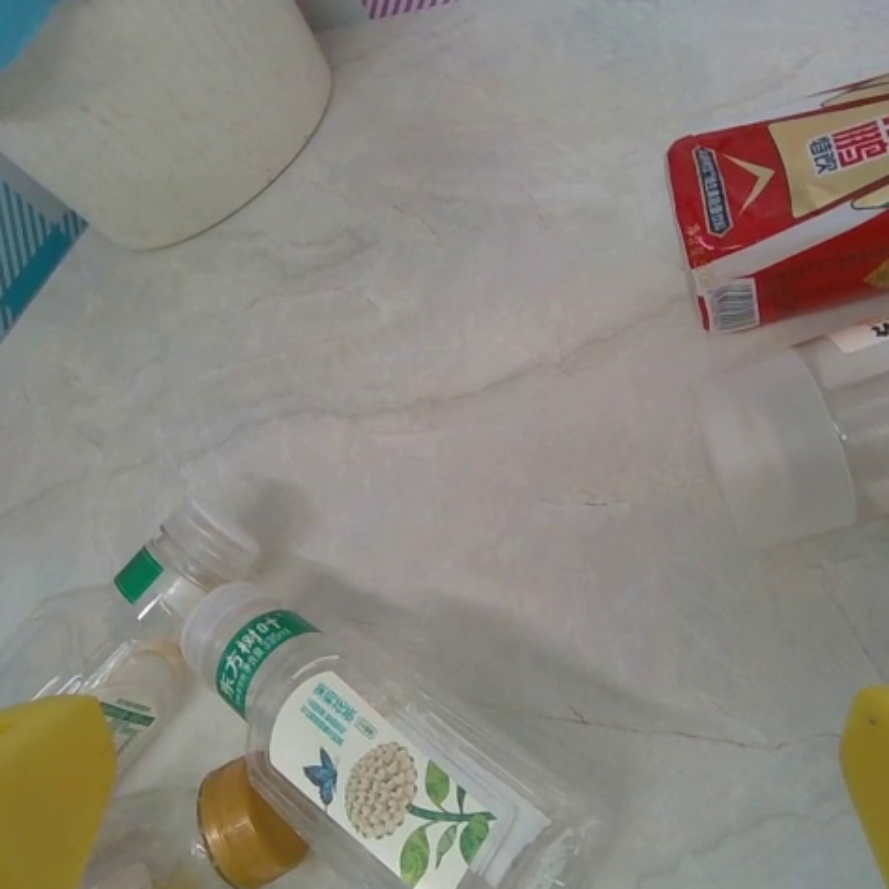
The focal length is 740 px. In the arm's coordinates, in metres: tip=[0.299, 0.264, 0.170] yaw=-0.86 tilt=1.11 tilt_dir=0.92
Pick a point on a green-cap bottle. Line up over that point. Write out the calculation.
Green-cap bottle: pixel (380, 751)
Spot straight below the gripper: (687, 858)
Offset right in the picture ≈ -0.070 m
Offset up in the picture ≈ 0.025 m
Picture right, in the arm's axes = (cos(yaw), sin(yaw)) = (cos(-0.86), sin(-0.86)) = (0.652, -0.758)
Picture up, in the arm's axes = (-sin(yaw), cos(yaw)) = (0.758, 0.652)
Move = offset right × picture right + offset up × picture up = -0.070 × (0.652, -0.758) + 0.025 × (0.758, 0.652) = (-0.027, 0.069) m
Goal = tip + move = (0.299, 0.264) + (-0.027, 0.069) = (0.272, 0.333) m
Length of the move = √((-0.027)² + 0.069²) = 0.074 m
Lined up already (within 0.02 m)? 0.074 ≥ 0.02, so no
